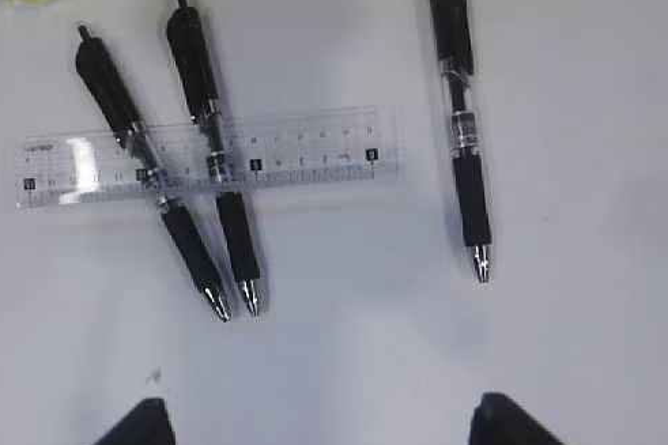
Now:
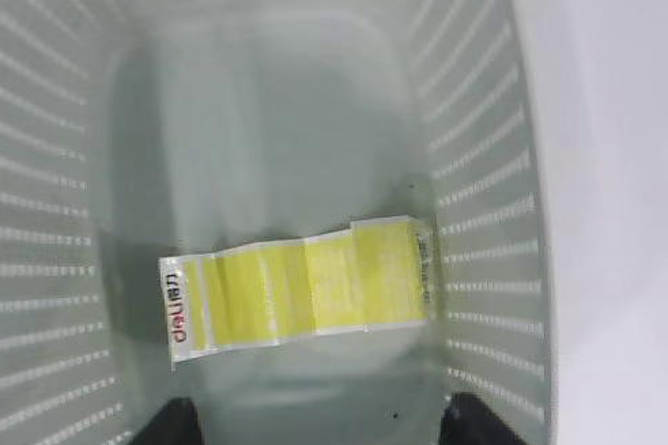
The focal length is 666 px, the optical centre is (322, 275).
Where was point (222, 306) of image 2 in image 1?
out of view
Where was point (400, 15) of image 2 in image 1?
out of view
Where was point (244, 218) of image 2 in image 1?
out of view
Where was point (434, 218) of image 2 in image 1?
out of view
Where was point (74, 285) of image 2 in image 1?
out of view
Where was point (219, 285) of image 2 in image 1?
out of view
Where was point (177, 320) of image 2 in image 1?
out of view
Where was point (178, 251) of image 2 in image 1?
out of view
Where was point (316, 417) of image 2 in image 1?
out of view
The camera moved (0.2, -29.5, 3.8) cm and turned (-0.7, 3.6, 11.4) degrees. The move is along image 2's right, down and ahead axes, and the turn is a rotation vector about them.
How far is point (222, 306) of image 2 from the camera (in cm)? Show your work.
In image 1: out of view, so can't triangulate
Depth ≈ 24.9 cm
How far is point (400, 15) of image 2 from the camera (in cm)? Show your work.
In image 1: out of view, so can't triangulate
Depth ≈ 25.1 cm
